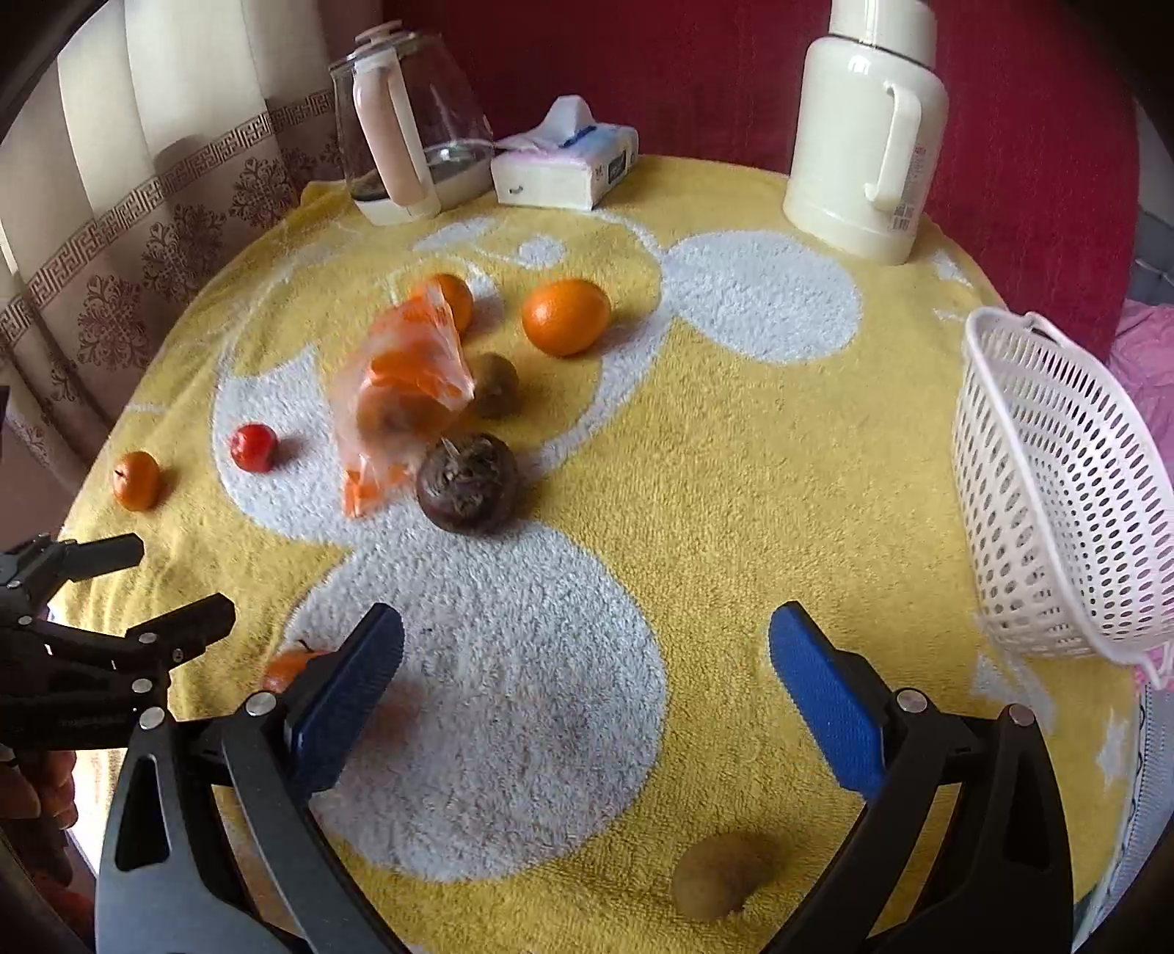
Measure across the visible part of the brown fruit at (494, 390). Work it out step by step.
Real size ≈ 2.9 cm
Edge pixels: (492, 353), (496, 416)
Size in the image = √((496 − 492)² + (416 − 353)²) = 63 px
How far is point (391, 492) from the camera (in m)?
0.184
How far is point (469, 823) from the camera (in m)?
0.110
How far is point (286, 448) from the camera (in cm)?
20.5
